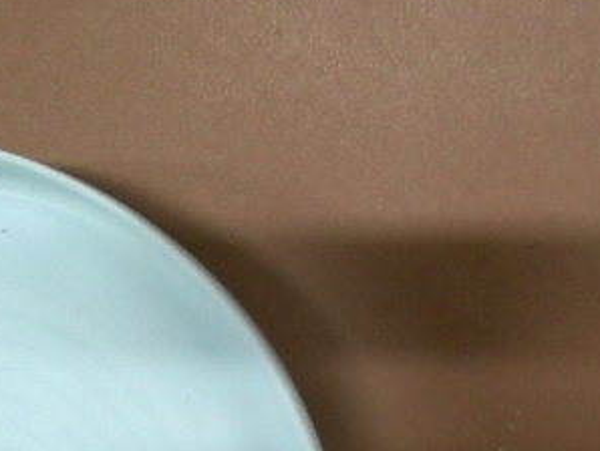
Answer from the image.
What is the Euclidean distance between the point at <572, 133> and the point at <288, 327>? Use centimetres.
Somewhere around 8.1 cm.
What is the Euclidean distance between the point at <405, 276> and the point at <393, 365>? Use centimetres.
Somewhere around 2.2 cm.
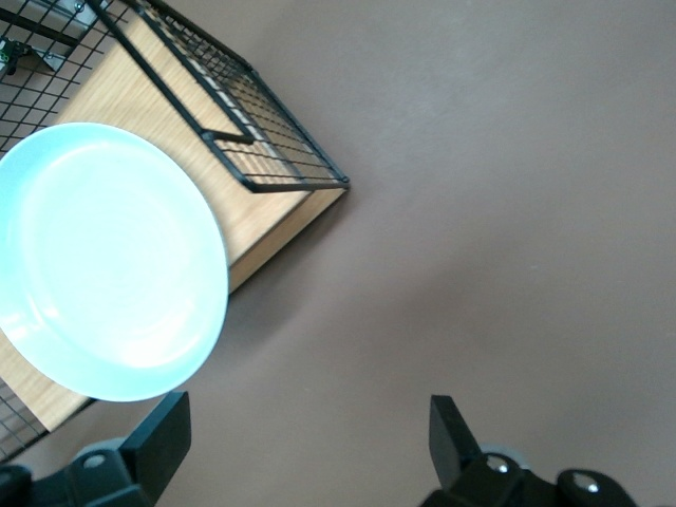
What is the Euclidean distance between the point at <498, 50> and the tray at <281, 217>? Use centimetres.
Somewhere around 26.0 cm.
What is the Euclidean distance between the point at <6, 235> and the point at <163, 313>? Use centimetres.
Somewhere around 12.3 cm.
